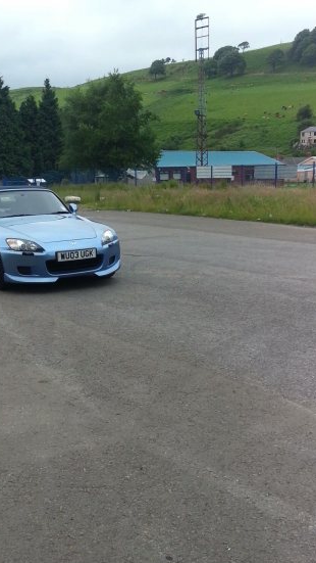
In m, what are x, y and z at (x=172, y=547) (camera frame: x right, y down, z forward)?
(0.07, 1.18, 2.68)

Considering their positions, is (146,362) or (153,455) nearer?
(153,455)

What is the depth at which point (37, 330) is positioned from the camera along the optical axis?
6295 mm

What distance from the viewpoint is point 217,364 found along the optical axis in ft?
16.9

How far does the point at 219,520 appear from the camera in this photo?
9.44 feet

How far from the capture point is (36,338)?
19.7ft

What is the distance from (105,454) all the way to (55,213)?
6.46 meters

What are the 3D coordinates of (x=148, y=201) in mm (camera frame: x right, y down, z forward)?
(-421, -3421, 26380)

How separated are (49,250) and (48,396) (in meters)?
3.76

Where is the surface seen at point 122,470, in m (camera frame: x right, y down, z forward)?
(-0.20, 1.05, 3.35)

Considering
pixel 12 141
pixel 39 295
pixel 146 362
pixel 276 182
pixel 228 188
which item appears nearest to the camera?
pixel 146 362

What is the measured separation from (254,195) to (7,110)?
201ft

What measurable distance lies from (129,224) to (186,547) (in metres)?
16.9

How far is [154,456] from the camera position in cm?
351

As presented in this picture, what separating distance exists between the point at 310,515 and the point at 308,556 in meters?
0.32

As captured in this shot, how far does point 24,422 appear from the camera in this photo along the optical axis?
4.02 metres

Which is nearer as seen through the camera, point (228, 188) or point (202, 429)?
point (202, 429)

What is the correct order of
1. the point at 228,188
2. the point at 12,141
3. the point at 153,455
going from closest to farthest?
the point at 153,455 < the point at 228,188 < the point at 12,141

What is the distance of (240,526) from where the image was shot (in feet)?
9.29

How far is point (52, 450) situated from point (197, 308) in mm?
3802

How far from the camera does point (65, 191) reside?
42.9m

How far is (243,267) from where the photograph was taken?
33.0 feet

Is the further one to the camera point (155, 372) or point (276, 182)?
point (276, 182)
